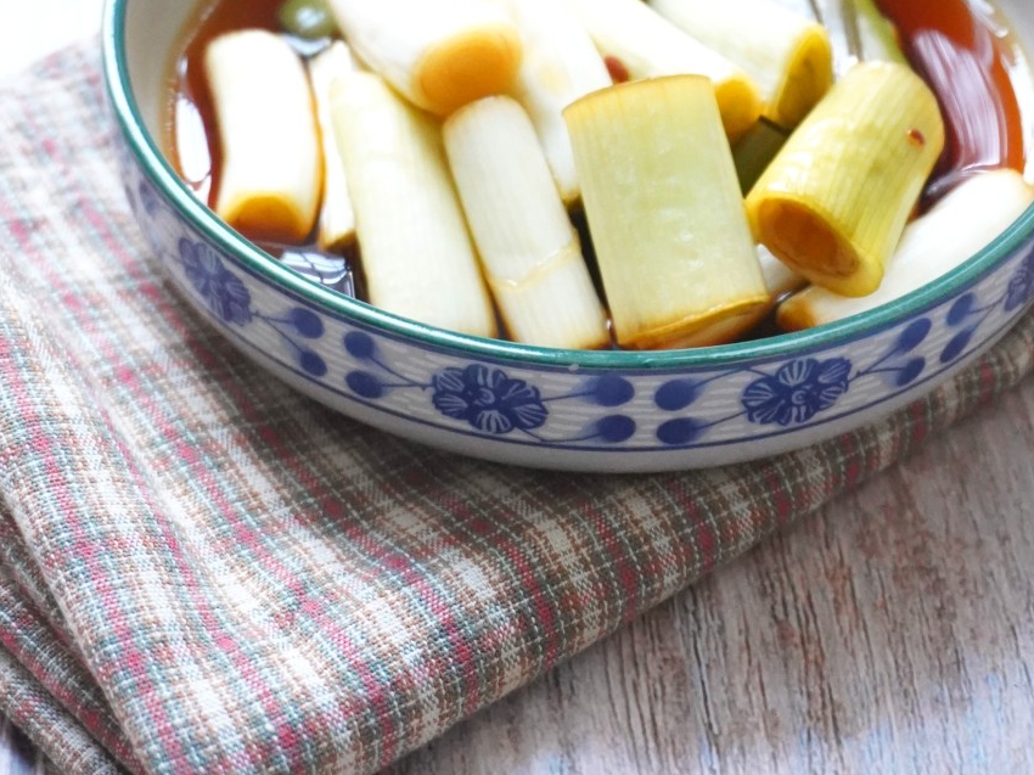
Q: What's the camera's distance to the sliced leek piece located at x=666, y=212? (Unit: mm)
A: about 358mm
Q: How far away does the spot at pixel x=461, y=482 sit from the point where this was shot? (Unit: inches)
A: about 14.4in
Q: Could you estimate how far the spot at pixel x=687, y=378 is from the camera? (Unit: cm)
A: about 33.8cm
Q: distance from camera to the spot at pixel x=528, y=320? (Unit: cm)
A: about 36.1cm
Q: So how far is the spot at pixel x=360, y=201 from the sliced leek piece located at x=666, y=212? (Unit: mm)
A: about 48mm
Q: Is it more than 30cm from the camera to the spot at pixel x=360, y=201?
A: yes
